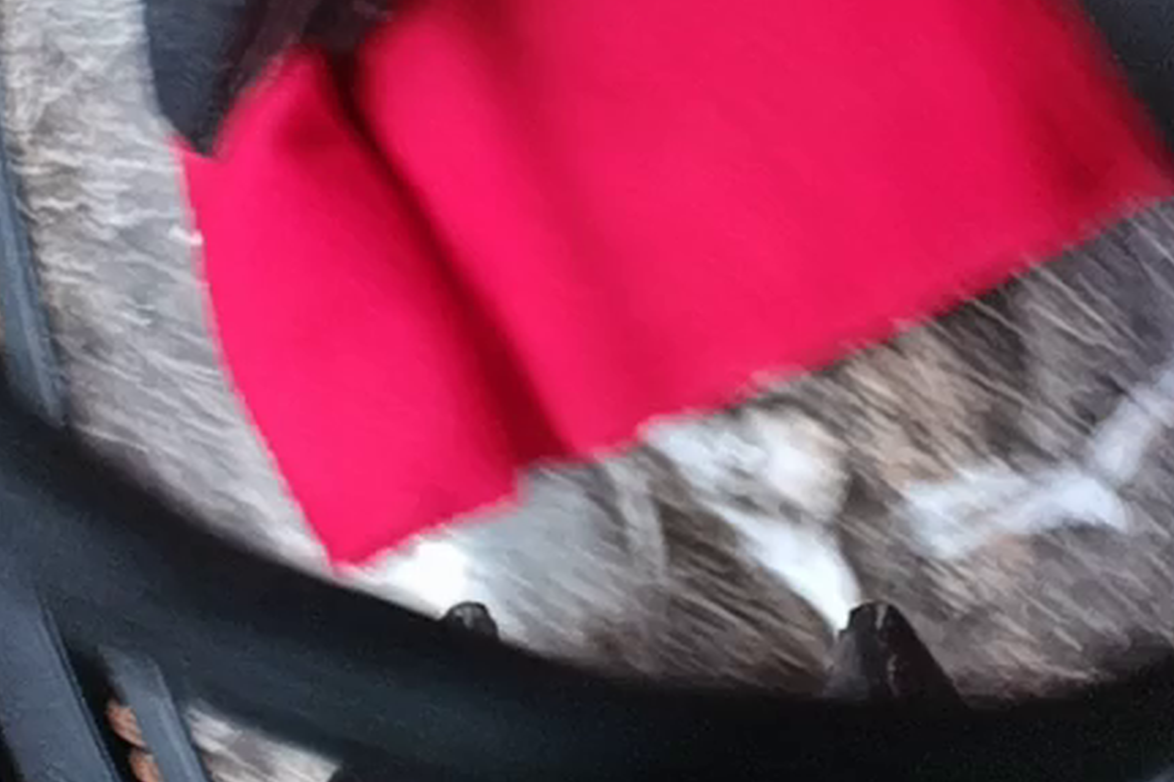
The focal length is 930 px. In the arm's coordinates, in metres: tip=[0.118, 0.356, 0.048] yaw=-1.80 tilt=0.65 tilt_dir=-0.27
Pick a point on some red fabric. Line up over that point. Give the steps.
Red fabric: pixel (736, 94)
Spot straight below the gripper: (669, 570)
Offset right in the picture ≈ 0.008 m
Offset up in the picture ≈ 0.058 m
Picture right, in the arm's axes = (cos(yaw), sin(yaw)) = (cos(-1.80), sin(-1.80)) = (-0.227, -0.974)
Picture up, in the arm's axes = (-sin(yaw), cos(yaw)) = (0.974, -0.227)
Move = offset right · picture right + offset up · picture up = 0.008 · (-0.227, -0.974) + 0.058 · (0.974, -0.227) = (0.055, -0.021) m
Target = tip + move = (0.118, 0.356) + (0.055, -0.021) = (0.173, 0.335) m
Length of the move = √(0.055² + (-0.021)²) = 0.059 m
Lined up before moving (within 0.02 m)? 0.059 ≥ 0.02, so no
